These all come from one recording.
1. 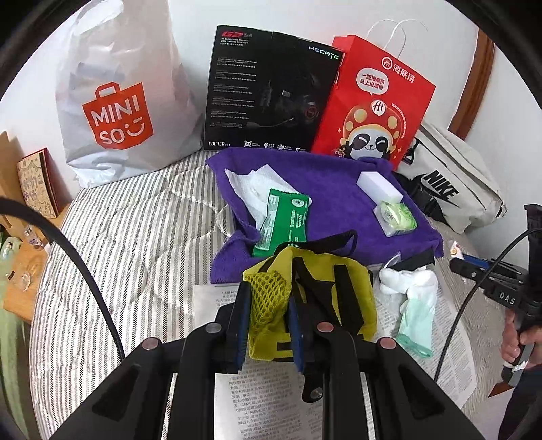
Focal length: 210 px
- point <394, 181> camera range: 35 cm
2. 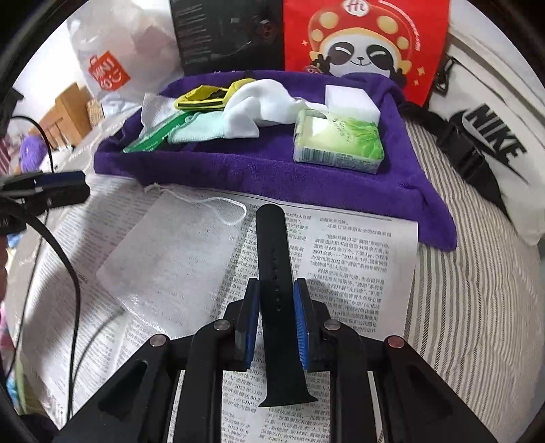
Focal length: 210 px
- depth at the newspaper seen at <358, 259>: 13 cm
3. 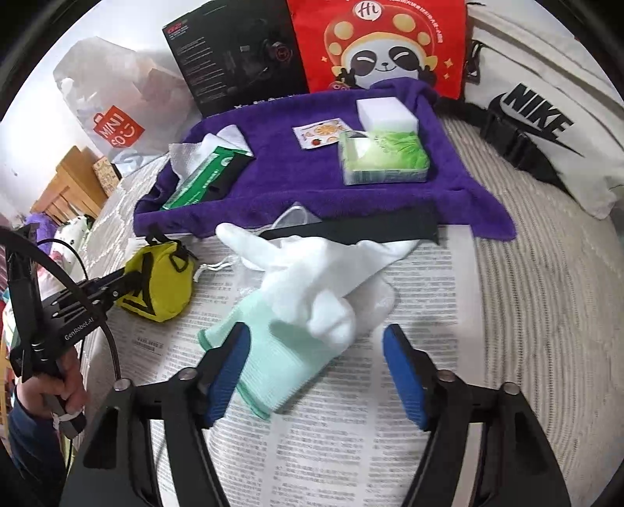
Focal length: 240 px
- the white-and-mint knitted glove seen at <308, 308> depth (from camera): 13 cm
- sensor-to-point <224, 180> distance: 24 cm
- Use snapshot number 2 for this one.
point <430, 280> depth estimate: 12 cm
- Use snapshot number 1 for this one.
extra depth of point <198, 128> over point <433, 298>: 13 cm
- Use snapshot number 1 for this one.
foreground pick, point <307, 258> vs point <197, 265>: Point <307, 258>
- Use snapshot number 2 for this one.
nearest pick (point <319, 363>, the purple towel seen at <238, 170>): Point <319, 363>
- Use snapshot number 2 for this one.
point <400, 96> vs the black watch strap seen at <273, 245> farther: Point <400, 96>
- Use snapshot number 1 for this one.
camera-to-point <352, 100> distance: 29 cm
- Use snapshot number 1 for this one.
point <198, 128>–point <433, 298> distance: 43 cm
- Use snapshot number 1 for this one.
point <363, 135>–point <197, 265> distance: 37 cm
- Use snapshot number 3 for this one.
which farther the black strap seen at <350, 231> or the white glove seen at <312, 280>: The black strap
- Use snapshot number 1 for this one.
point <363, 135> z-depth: 35 cm
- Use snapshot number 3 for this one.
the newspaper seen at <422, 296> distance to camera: 15 cm
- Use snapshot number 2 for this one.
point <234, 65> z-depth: 27 cm
